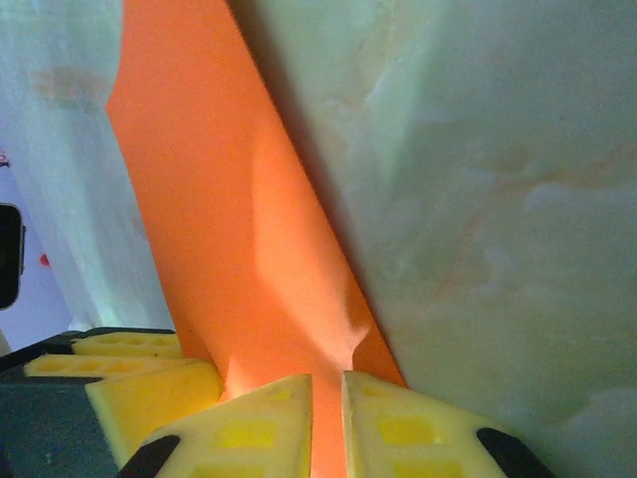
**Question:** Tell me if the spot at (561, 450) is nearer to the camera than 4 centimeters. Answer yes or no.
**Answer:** No

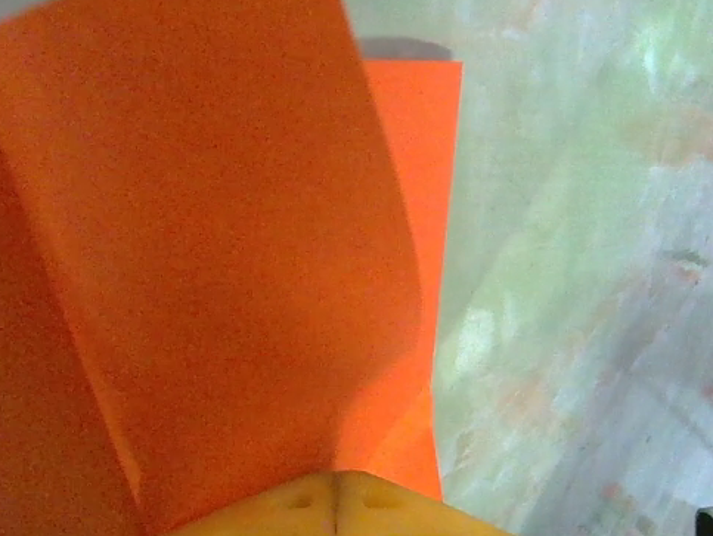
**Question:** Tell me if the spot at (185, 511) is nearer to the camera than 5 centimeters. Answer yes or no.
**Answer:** No

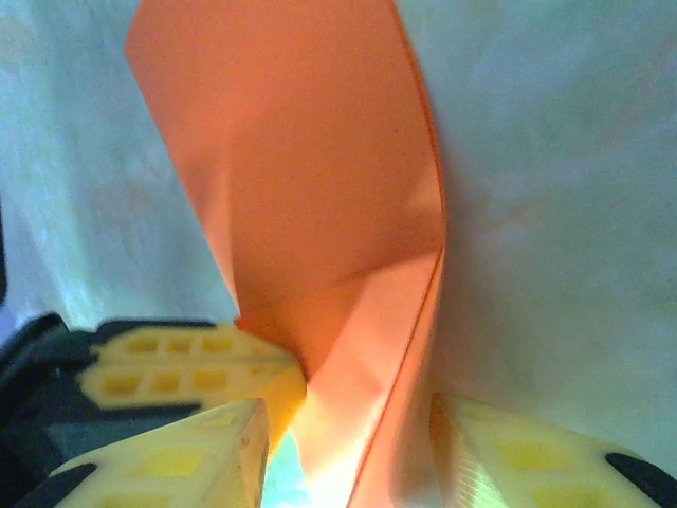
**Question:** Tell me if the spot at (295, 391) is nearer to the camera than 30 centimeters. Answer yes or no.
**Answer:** Yes

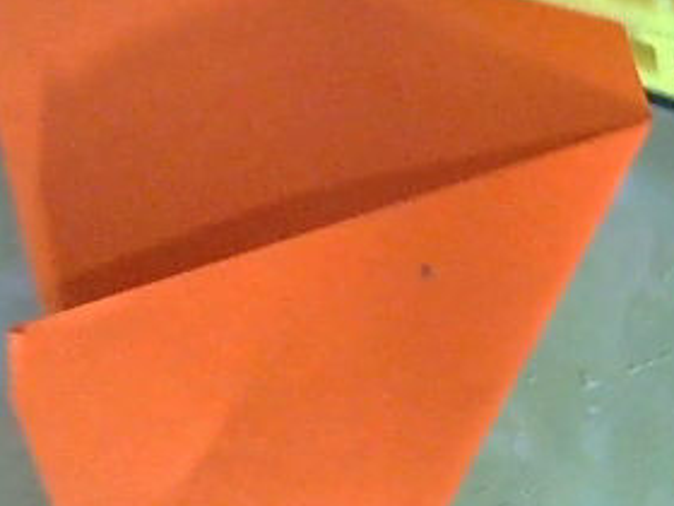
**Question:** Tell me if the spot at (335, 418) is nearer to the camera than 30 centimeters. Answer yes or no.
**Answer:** Yes

